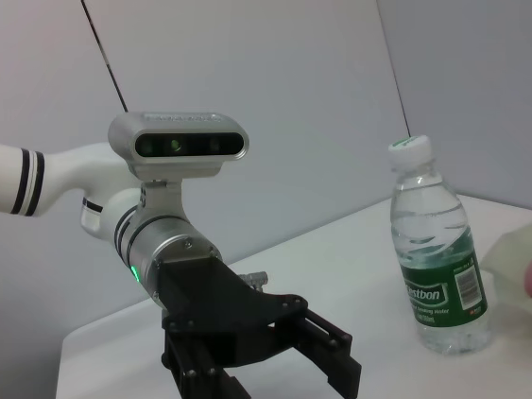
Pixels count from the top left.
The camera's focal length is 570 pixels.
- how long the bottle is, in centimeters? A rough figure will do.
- In real life, the bottle is about 18 centimetres long.
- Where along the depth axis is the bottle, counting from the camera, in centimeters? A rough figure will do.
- The scene depth at the bottle is 44 centimetres.
